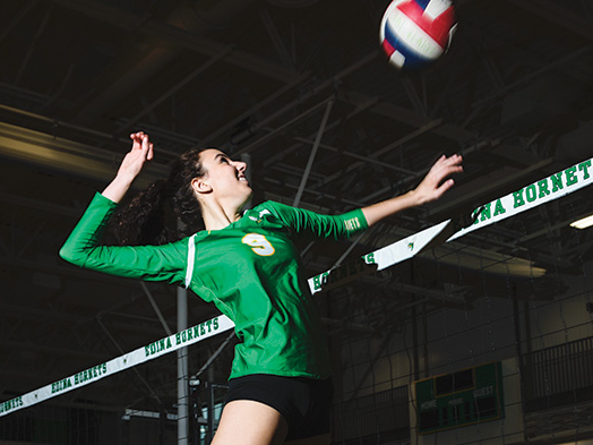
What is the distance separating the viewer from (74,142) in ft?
39.2

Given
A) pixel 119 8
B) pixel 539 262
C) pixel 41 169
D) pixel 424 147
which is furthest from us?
pixel 539 262

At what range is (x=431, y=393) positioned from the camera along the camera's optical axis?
1800 centimetres

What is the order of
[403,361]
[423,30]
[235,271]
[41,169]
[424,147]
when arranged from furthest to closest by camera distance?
[403,361]
[424,147]
[41,169]
[423,30]
[235,271]

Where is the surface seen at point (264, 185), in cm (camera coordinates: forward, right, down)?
(1427, -51, -59)

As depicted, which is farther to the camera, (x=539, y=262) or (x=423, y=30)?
(x=539, y=262)

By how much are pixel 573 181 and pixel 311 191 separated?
10392mm

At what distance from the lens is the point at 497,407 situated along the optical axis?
15638mm

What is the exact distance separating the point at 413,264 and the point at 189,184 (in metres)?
14.6

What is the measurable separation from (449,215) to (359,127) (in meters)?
3.75

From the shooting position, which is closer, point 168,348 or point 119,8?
point 168,348

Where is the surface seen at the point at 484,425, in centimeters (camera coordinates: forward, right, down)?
(1650, 346, 372)

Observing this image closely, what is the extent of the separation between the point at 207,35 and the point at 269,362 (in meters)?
8.41

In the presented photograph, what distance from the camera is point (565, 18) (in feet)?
33.0

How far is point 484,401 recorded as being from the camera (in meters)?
16.3

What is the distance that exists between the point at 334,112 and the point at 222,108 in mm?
1735

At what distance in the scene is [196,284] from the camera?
10.3ft

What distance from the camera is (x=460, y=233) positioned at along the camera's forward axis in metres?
4.14

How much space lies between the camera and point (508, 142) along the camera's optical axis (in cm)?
1408

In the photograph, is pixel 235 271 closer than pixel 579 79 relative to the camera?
Yes

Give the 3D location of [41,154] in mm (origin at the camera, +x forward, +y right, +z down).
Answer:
(11463, -3259, -867)

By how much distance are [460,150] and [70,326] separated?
1195 cm

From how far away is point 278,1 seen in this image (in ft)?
30.0
